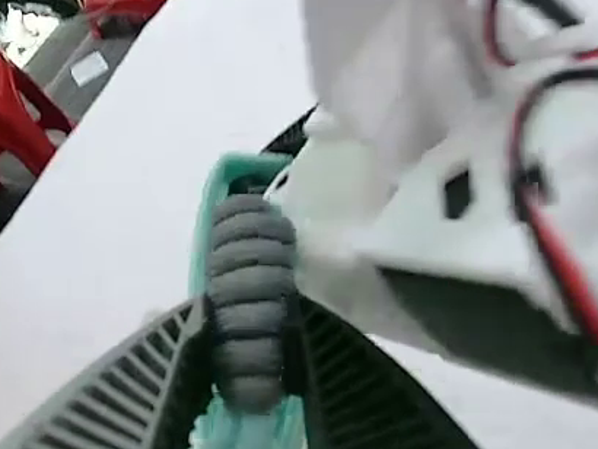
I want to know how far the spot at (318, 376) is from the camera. The depth is 109 millimeters.
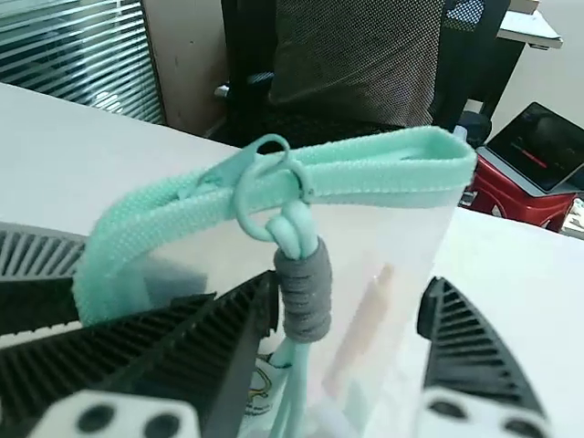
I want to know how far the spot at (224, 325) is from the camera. The depth is 105 millimeters.
